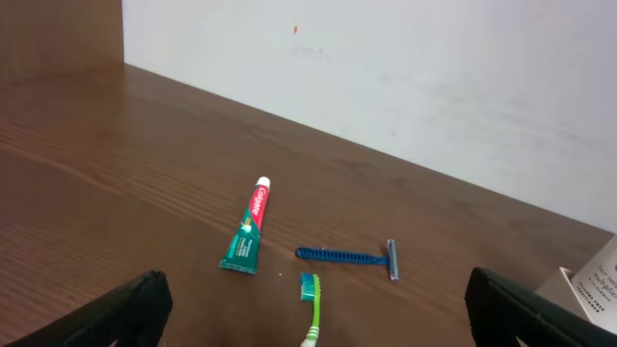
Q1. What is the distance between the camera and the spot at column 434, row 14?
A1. roughly 492 mm

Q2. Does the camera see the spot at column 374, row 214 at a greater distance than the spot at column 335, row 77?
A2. no

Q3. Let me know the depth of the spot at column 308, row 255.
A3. roughly 330 mm

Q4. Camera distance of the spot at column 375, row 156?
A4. roughly 596 mm

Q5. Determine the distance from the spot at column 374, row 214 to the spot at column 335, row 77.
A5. roughly 276 mm

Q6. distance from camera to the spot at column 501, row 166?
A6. roughly 577 mm

